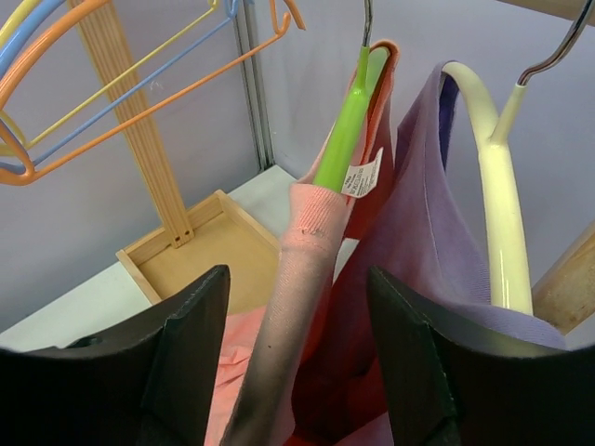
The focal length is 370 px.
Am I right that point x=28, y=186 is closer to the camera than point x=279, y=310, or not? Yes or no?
No.

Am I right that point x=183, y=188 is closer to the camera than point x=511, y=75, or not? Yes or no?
No.

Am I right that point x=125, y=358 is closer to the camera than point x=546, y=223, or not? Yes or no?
Yes.

